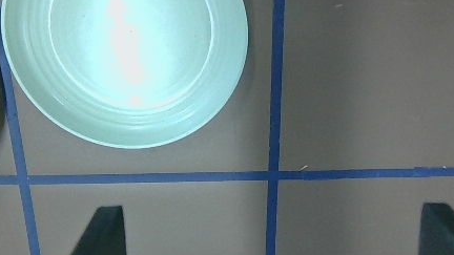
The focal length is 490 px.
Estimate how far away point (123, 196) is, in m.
0.478
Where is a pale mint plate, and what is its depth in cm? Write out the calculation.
Pixel: (124, 17)
Edge pixels: (2, 27), (246, 27)
Size in pixels = 246 − 2 = 244 px
Physical size ≈ 19.6 cm
Depth = focal length × physical size / size in pixels = 490 × 19.6 / 244 = 39.4 cm
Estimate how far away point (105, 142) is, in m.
0.428
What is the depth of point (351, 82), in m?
0.445
